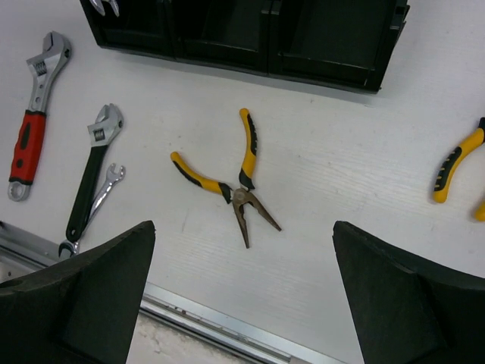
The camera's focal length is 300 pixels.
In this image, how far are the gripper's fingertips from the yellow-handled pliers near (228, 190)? 19.8 cm.
